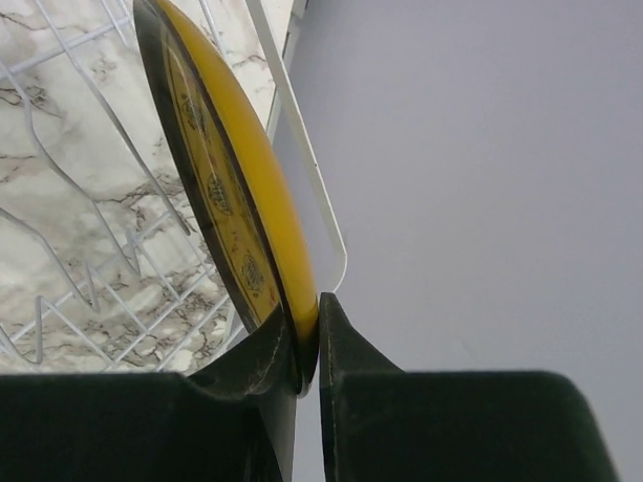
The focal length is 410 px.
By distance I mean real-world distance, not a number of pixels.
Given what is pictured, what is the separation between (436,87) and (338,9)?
142 mm

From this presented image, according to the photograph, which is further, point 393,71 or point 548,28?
point 393,71

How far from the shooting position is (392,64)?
14.07 inches

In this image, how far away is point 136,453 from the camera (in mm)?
31

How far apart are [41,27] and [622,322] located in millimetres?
377

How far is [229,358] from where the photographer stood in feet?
0.286

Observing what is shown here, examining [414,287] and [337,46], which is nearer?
[414,287]

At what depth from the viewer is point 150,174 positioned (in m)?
0.288

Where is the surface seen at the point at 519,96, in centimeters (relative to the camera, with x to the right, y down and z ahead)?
(14.3, -10.4, 29.4)

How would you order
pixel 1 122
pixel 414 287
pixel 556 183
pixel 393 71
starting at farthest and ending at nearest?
1. pixel 393 71
2. pixel 414 287
3. pixel 556 183
4. pixel 1 122

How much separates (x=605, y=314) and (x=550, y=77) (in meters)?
0.165

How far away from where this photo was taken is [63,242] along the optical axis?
0.256 meters

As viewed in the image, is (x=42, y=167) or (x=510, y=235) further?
(x=510, y=235)

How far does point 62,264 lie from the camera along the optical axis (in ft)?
0.847

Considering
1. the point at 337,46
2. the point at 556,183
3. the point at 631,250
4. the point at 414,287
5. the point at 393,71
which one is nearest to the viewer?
the point at 631,250

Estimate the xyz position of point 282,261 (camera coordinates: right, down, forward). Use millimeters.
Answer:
(-10, 5, 105)

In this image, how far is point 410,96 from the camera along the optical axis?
0.345 m

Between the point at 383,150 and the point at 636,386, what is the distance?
0.243 metres

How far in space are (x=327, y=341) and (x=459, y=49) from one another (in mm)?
305

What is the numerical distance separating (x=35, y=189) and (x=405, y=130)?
0.266m

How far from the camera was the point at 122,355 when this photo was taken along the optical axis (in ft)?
0.997

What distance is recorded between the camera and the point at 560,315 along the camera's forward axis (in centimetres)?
26.7

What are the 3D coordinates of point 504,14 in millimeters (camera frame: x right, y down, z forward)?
(136, -170, 305)
